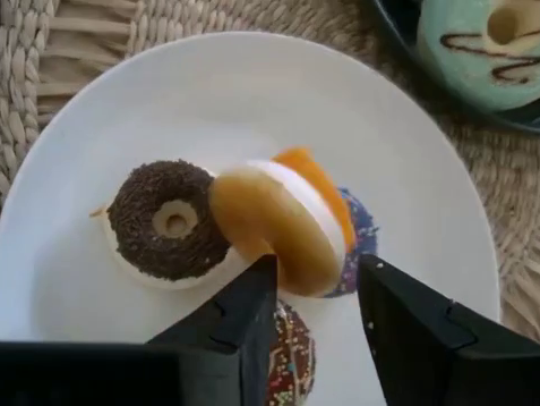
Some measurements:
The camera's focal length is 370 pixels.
Between the small orange-iced donut near (286, 227) and the chocolate-sprinkled donut near (165, 220), the more distant from the lens is the chocolate-sprinkled donut.
The spot at (28, 145) has a depth from the camera of 152 mm.
From the lens, the spot at (469, 94) is about 186 mm away.
The spot at (48, 138) has a depth from the camera of 129 mm.
The camera depth at the spot at (14, 256) is 119 mm.
Relative to the camera, the spot at (399, 234) sits at a depth of 180 mm.
Comparing the spot at (128, 193) with the spot at (423, 252), the object at greater depth is the spot at (423, 252).
